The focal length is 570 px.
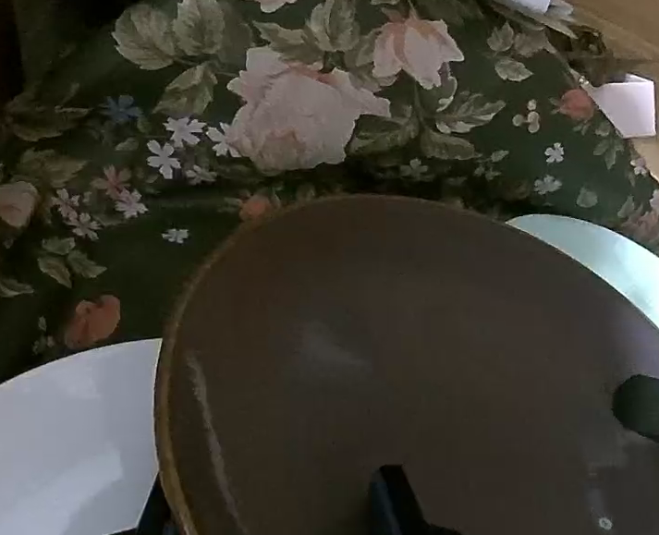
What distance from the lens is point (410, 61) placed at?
208 millimetres

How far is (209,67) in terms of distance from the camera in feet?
0.657

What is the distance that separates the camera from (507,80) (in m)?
0.216

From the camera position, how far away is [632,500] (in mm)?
142

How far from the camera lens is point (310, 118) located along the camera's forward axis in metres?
0.213

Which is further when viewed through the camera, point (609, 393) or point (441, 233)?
point (441, 233)

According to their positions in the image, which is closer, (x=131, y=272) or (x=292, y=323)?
(x=292, y=323)

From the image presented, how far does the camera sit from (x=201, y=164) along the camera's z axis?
223 mm

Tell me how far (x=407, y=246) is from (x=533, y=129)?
9.1 centimetres

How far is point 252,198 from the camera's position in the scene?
9.40 inches

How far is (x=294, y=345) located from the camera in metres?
0.144

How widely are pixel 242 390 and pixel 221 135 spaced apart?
0.404 ft

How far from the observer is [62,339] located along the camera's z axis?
0.173m

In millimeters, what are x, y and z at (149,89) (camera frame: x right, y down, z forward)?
(-67, -70, 202)

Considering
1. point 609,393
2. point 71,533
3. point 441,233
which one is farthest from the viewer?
point 441,233

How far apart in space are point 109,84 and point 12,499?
153 mm

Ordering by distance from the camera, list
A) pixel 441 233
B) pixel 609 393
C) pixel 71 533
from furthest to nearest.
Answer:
1. pixel 441 233
2. pixel 609 393
3. pixel 71 533

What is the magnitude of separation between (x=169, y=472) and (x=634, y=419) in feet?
0.476

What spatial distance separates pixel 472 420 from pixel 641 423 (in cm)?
6.1

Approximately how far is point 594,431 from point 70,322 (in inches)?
6.96

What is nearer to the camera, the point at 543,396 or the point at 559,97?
the point at 543,396

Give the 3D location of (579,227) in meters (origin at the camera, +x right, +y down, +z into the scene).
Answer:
(0.128, -0.023, 0.270)

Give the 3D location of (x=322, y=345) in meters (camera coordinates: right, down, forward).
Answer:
(-0.002, 0.021, 0.151)
